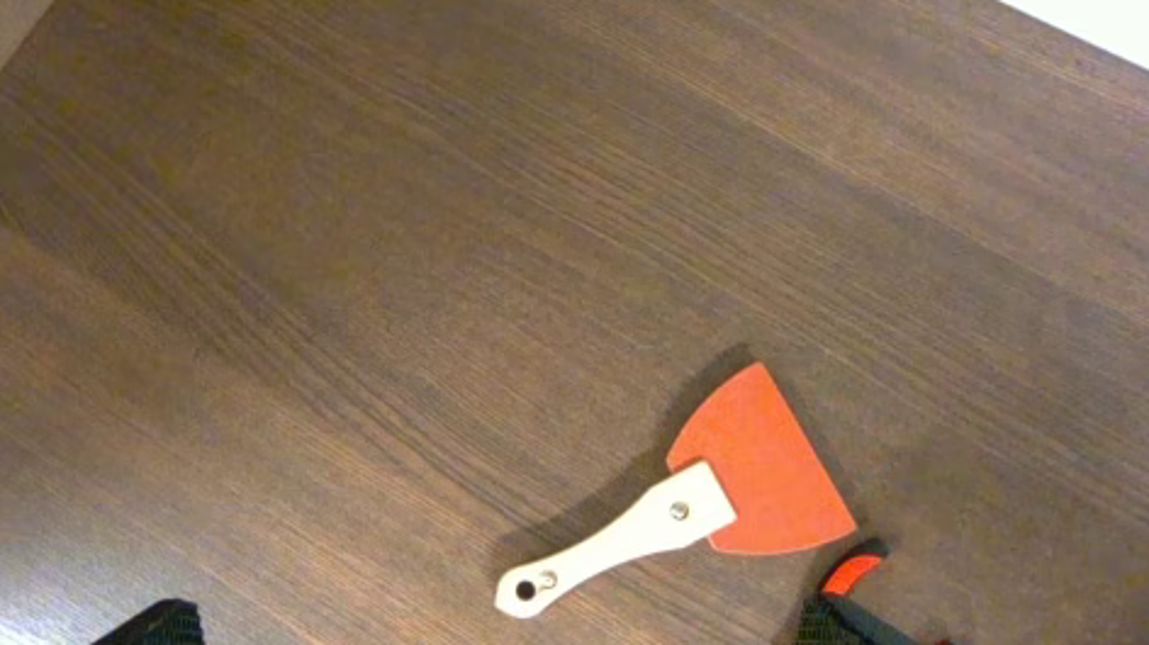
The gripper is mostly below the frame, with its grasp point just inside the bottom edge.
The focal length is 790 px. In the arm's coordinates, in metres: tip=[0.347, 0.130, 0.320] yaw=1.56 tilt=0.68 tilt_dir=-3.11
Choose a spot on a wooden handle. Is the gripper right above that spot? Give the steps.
Wooden handle: at (680, 512)
Spot straight below the gripper: (527, 562)
Offset right in the picture ≈ 0.080 m
Offset up in the picture ≈ 0.027 m
Picture right, in the arm's axes = (cos(yaw), sin(yaw)) = (cos(1.56), sin(1.56)) = (0.011, 1.000)
Picture up, in the arm's axes = (-sin(yaw), cos(yaw)) = (-1.000, 0.011)
Move = offset right * picture right + offset up * picture up = 0.080 * (0.011, 1.000) + 0.027 * (-1.000, 0.011) = (-0.026, 0.080) m
New position = tip + move = (0.347, 0.130) + (-0.026, 0.080) = (0.321, 0.210) m
Distance to move = sqrt((-0.026)^2 + 0.080^2) = 0.084 m
Lined up (within 0.02 m)? 0.084 >= 0.02, so no
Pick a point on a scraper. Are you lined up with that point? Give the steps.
Scraper: at (743, 495)
Spot straight below the gripper: (527, 562)
Offset right in the picture ≈ 0.113 m
Offset up in the picture ≈ 0.035 m
Picture right, in the arm's axes = (cos(yaw), sin(yaw)) = (cos(1.56), sin(1.56)) = (0.011, 1.000)
Picture up, in the arm's axes = (-sin(yaw), cos(yaw)) = (-1.000, 0.011)
Move = offset right * picture right + offset up * picture up = 0.113 * (0.011, 1.000) + 0.035 * (-1.000, 0.011) = (-0.034, 0.113) m
New position = tip + move = (0.347, 0.130) + (-0.034, 0.113) = (0.313, 0.243) m
Distance to move = sqrt((-0.034)^2 + 0.113^2) = 0.118 m
Lined up (within 0.02 m)? 0.118 >= 0.02, so no
